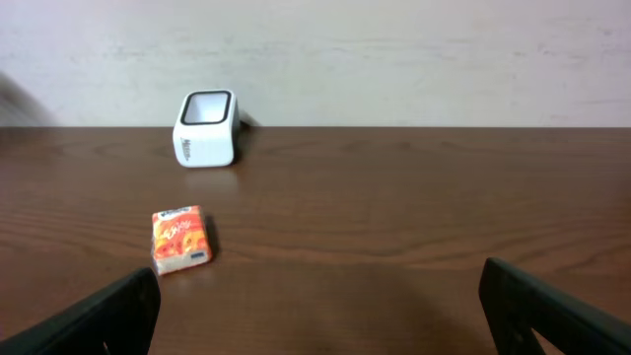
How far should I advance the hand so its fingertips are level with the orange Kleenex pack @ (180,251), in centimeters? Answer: about 17.7 cm
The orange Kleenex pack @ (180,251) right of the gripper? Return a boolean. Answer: false
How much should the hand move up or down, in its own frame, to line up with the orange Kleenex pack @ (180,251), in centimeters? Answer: down by 12.3 cm
